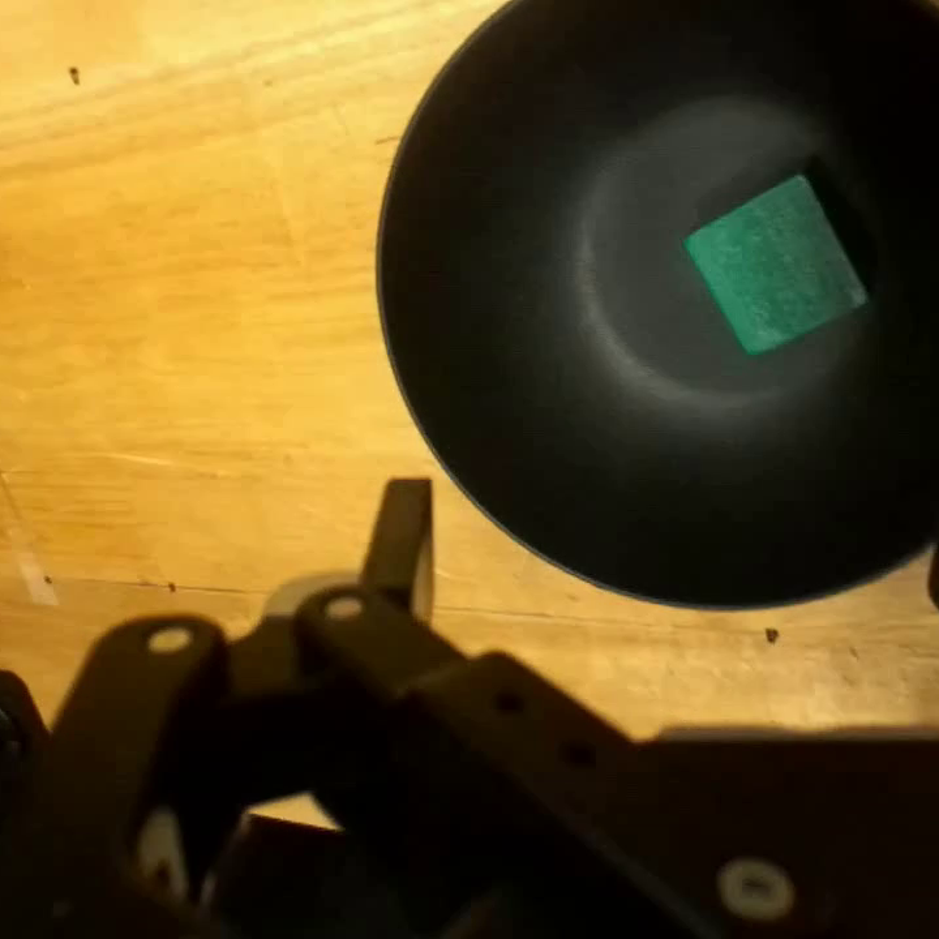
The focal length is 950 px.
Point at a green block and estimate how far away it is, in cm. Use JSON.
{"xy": [779, 266], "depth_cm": 28.1}
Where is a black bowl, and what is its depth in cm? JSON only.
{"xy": [684, 510], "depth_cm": 29.5}
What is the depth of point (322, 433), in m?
0.408
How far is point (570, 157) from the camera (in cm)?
28.7
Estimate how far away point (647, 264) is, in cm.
30.2
